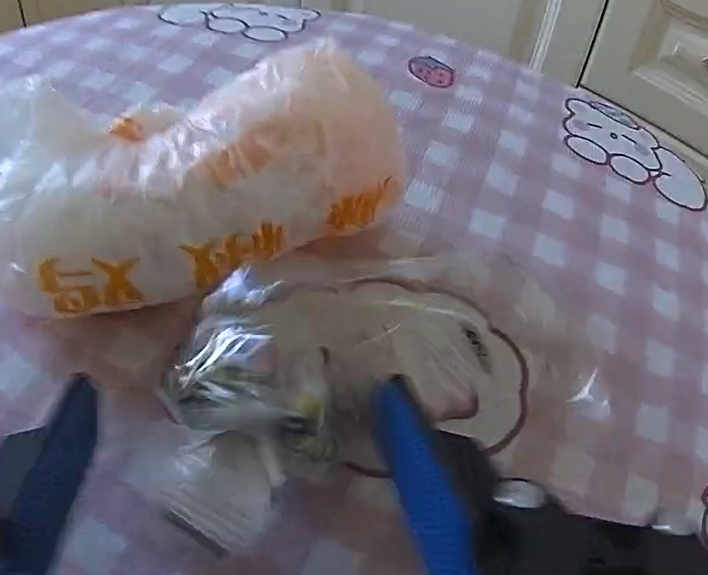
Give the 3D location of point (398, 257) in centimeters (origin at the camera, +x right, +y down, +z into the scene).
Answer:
(1.4, -0.9, 17.2)

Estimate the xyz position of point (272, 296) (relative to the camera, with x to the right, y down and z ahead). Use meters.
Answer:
(-0.023, 0.003, 0.155)

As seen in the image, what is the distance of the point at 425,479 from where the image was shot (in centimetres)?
9.6

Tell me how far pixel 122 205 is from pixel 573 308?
0.135 metres

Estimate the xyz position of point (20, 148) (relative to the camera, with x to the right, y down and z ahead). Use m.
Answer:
(-0.085, -0.036, 0.123)

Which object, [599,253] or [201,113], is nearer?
[201,113]

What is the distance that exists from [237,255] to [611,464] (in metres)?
0.116

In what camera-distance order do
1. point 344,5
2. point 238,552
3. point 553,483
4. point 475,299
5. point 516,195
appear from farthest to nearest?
point 344,5 → point 516,195 → point 475,299 → point 553,483 → point 238,552

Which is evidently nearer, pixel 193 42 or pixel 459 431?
pixel 459 431

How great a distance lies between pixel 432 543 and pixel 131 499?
70 mm

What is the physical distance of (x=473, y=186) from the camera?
0.197 meters

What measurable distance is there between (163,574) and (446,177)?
0.155m

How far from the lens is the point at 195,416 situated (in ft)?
0.412

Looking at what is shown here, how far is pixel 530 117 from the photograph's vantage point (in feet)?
0.753

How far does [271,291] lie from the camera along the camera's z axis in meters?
0.156

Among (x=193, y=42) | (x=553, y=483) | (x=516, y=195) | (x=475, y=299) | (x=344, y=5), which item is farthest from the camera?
(x=344, y=5)

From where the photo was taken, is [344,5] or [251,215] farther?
[344,5]

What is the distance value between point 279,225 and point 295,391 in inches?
1.55

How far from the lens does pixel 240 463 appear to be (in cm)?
12.3

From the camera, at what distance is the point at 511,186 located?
199mm

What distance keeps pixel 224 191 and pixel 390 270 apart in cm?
6.2

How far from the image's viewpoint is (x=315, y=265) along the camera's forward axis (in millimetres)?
165

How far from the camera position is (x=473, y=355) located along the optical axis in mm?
153
